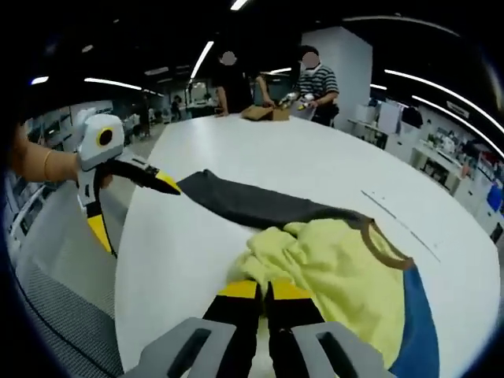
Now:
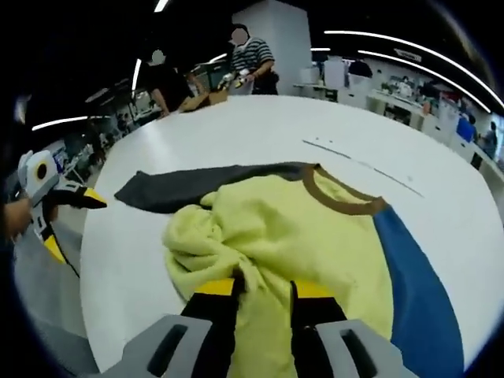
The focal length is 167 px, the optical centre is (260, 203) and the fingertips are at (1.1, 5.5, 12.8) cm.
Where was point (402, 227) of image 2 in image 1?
[420, 284]
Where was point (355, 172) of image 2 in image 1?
[397, 232]
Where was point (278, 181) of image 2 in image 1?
[344, 226]
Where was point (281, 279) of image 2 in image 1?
[334, 305]
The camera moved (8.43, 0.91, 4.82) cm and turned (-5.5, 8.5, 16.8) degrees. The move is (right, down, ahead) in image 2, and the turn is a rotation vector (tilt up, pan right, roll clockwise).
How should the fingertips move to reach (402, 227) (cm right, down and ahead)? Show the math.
In image 1: (420, 284)
Lens distortion: too large to triangulate
Depth by eye ≈ 16.1 cm
Right of the camera ≈ 18.8 cm
Down from the camera ≈ 3.2 cm
From the fingertips = (right, down, depth) - fingertips = (18.8, 3.2, 16.1) - (1.1, 5.5, 12.8) = (17.7, -2.3, 3.3) cm
Between the fingers? no
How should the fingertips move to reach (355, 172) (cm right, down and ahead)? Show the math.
In image 1: (397, 232)
Lens distortion: too large to triangulate
Depth by eye ≈ 26.0 cm
Right of the camera ≈ 16.8 cm
Down from the camera ≈ -5.4 cm
From the fingertips = (right, down, depth) - fingertips = (16.8, -5.4, 26.0) - (1.1, 5.5, 12.8) = (15.7, -10.9, 13.2) cm
Between the fingers? no
